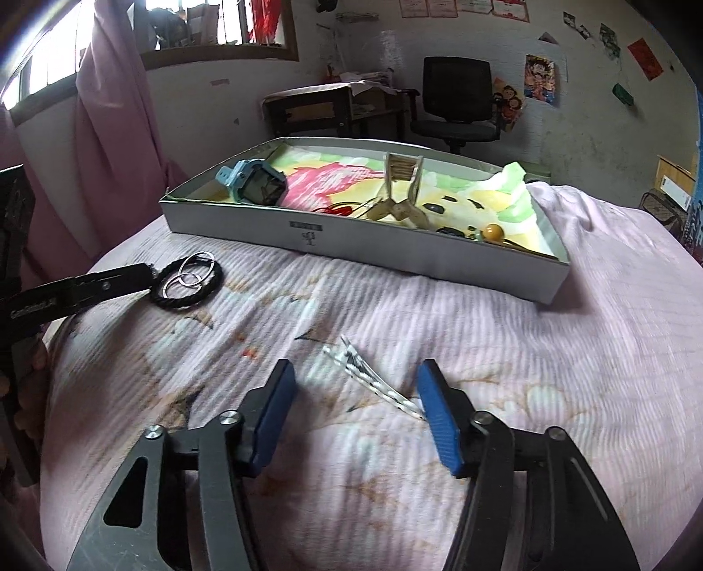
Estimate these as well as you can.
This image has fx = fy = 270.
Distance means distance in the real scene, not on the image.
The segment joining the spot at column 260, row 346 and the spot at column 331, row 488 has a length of 0.079 m.
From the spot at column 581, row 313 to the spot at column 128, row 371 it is 0.296 m.
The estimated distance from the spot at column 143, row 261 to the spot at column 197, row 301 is 0.100 m.
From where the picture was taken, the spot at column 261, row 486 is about 0.074 m away.
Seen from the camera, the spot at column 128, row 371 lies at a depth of 0.099 m.
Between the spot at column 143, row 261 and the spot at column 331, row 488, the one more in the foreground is the spot at column 331, row 488.
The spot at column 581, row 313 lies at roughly 0.151 m from the camera.
